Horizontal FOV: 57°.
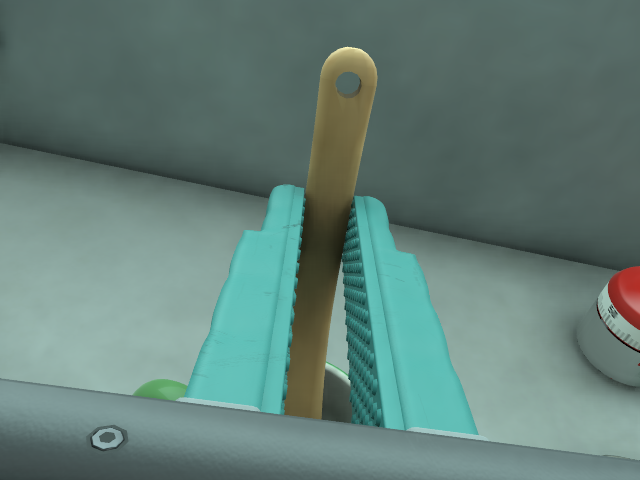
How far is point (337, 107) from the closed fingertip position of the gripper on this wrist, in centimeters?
4.3

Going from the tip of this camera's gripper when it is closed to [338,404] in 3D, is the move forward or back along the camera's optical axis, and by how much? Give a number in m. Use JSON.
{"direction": "forward", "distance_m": 0.054}

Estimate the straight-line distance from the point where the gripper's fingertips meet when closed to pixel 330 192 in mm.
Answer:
16

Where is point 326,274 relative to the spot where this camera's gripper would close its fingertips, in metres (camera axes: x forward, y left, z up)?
(0.000, -0.001, -0.019)

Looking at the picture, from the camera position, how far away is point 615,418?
372 millimetres

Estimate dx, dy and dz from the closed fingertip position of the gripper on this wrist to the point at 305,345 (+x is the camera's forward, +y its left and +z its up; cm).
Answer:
(1.1, 0.7, -4.6)

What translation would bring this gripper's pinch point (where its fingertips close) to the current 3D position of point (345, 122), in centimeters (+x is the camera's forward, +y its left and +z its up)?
(-2.1, -0.7, 3.1)

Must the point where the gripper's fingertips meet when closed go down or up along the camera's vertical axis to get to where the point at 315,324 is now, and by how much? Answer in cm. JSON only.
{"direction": "down", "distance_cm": 3.7}

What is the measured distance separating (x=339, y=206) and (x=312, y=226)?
0.039 ft

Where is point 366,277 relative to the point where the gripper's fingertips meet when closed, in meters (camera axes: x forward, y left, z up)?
(-0.063, -0.010, -0.016)

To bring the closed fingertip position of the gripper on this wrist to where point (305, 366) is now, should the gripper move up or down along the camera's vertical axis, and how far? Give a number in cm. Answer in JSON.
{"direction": "down", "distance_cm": 5.5}

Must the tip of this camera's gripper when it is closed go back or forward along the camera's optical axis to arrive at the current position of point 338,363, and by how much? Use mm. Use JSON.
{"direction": "forward", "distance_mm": 164}

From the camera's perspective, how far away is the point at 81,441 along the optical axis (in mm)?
69

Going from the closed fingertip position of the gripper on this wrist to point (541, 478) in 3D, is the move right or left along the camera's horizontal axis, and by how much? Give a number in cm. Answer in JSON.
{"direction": "right", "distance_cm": 2.7}

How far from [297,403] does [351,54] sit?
13.3 centimetres

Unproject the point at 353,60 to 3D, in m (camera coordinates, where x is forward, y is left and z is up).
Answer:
(0.180, -0.010, 0.055)

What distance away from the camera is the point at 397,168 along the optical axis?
1.465ft

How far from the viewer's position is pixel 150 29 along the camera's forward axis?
0.401m

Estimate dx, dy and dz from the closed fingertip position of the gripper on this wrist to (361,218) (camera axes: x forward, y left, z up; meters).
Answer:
(-0.025, -0.012, 0.001)
